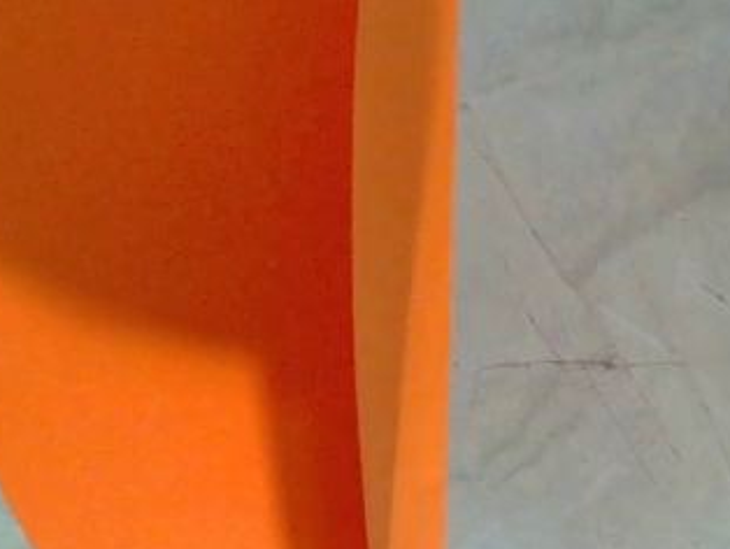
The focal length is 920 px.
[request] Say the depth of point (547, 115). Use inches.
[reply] 6.9 inches from the camera.
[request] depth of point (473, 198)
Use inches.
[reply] Close to 7.2 inches.
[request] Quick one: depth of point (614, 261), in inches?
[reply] 6.7 inches.
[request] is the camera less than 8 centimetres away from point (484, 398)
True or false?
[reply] False
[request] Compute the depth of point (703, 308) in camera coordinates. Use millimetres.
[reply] Looks like 163 millimetres.
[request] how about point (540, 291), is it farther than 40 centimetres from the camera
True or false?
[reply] False
